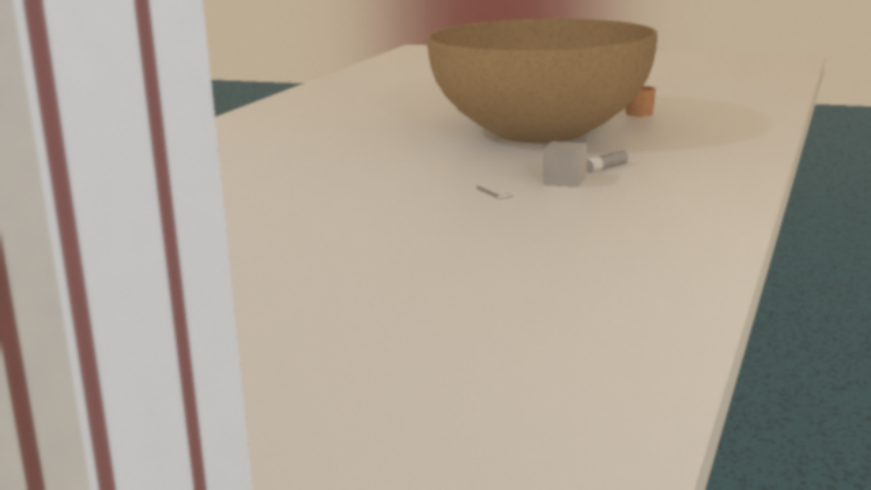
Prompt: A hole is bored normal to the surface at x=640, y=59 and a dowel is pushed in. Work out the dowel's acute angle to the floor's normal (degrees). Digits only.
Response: 83

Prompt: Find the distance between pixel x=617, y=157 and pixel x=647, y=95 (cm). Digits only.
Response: 24.3

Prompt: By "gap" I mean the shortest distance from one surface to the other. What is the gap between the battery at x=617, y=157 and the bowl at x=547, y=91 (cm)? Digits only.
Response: 6.1

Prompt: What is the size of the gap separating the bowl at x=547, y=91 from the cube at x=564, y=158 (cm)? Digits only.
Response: 7.2

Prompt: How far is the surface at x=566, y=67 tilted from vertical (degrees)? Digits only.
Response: 6

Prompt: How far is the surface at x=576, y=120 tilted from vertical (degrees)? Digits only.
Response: 47

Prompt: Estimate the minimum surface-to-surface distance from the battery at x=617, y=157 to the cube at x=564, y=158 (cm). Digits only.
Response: 1.5

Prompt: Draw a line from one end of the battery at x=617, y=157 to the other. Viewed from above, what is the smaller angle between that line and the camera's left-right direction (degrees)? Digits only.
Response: 38

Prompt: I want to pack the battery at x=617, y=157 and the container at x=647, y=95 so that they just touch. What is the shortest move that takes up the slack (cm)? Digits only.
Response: 22.0

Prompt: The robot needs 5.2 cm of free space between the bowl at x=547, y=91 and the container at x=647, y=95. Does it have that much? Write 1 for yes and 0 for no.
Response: 0

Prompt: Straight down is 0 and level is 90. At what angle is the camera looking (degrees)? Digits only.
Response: 71

